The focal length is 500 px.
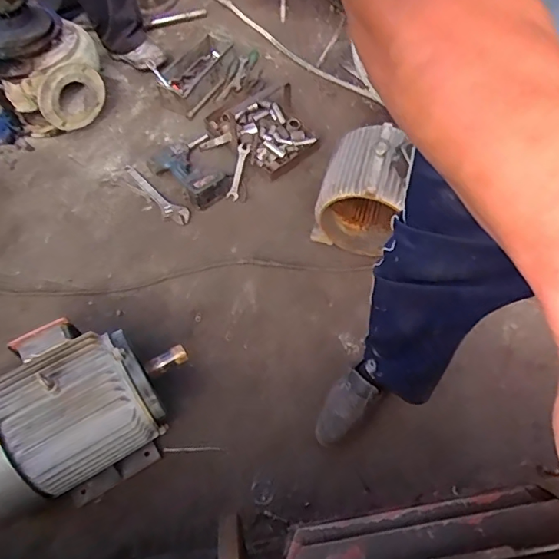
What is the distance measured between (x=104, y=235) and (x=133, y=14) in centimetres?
69.2

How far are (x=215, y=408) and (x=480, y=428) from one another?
23.24 inches

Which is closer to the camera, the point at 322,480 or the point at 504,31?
the point at 504,31

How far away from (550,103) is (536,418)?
1.075m

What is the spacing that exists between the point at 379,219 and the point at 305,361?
428 mm

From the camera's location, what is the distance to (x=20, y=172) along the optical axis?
58.61 inches

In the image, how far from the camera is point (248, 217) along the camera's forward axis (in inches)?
54.09

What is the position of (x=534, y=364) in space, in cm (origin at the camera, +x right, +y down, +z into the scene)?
(59.5, 19.8, 115.5)

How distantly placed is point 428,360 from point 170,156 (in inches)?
37.69

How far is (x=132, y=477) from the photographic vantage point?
3.313 ft

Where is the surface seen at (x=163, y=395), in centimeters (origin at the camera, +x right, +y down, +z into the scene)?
(-25.2, 25.2, 108.4)

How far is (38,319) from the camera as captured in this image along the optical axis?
1.287m

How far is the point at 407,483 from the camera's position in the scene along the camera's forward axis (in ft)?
3.463

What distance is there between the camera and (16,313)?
1.275 meters

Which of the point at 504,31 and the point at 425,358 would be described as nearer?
the point at 504,31

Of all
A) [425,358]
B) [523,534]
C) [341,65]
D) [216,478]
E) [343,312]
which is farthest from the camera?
[341,65]

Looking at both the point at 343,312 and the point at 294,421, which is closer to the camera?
the point at 294,421

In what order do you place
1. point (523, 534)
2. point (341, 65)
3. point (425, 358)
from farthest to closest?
point (341, 65)
point (425, 358)
point (523, 534)

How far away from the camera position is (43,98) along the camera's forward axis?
1372 mm

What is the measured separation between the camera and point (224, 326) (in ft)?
3.941

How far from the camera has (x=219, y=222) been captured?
1.363 m

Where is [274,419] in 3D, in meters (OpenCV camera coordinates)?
(-0.011, 0.312, 1.104)

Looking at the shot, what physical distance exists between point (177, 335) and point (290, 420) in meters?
0.346
